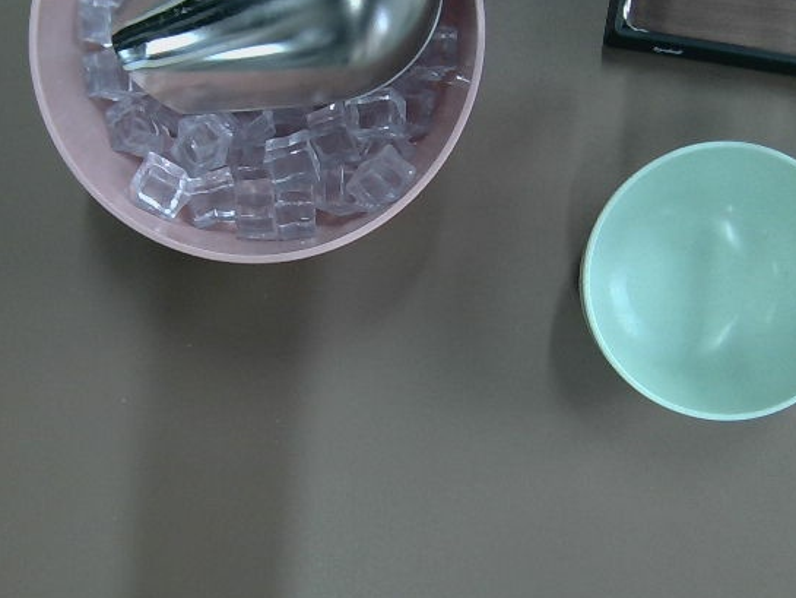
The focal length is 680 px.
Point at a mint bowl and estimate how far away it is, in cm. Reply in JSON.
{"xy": [704, 282], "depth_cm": 37.7}
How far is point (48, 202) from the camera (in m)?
0.40
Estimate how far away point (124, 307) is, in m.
0.40
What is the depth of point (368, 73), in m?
0.30
